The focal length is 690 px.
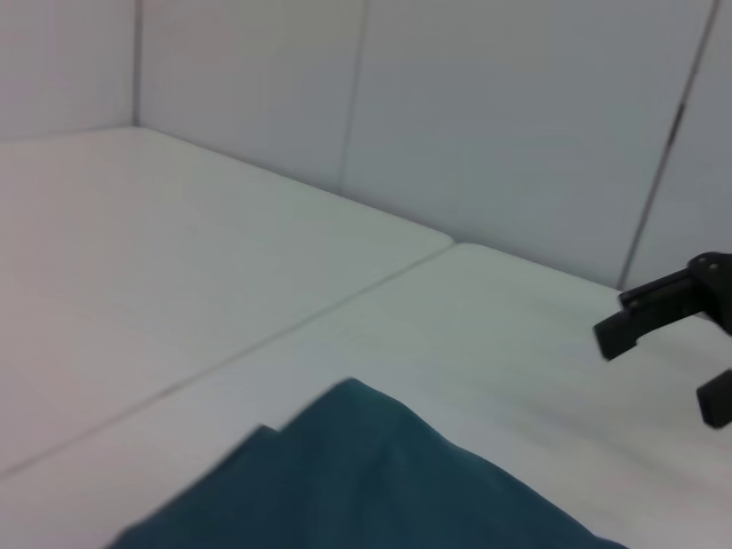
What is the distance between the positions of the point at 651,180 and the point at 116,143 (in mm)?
726

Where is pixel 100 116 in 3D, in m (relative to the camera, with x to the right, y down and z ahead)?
(-0.392, -0.248, 1.065)

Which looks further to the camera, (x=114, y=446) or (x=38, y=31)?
(x=38, y=31)

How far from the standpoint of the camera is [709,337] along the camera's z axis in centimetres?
70.6

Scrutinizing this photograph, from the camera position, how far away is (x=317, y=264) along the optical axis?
2.404 ft

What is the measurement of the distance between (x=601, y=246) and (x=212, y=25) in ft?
2.03

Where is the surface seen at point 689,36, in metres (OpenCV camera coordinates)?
(0.329, -0.243, 0.700)

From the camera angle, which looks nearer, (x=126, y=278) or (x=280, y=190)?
(x=126, y=278)

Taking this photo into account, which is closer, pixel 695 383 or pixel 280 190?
pixel 695 383

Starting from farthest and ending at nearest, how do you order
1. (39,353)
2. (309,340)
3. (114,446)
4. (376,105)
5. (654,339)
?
(376,105) → (654,339) → (309,340) → (39,353) → (114,446)

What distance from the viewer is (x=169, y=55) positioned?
41.59 inches

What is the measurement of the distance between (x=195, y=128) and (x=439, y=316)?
1.939ft

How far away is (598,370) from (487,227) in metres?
0.30

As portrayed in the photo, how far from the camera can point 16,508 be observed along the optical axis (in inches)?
14.57

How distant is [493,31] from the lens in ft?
2.62

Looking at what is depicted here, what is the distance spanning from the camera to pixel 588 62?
756 mm

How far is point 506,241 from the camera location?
2.815 ft

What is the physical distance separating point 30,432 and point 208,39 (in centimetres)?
73.2

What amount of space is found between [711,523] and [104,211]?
2.125ft

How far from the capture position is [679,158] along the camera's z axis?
2.397 feet

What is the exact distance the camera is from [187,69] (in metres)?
1.05

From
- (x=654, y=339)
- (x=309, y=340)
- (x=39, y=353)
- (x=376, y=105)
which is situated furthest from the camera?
(x=376, y=105)

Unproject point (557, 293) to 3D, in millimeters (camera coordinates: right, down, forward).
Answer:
(215, 15, 756)
